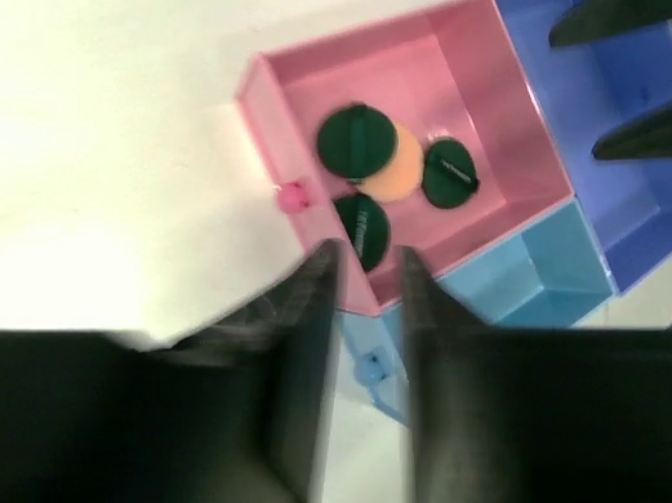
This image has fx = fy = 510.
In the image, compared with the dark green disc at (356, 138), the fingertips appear lower.
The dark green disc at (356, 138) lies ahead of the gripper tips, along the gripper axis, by 15 cm.
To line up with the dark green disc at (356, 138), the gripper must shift left.
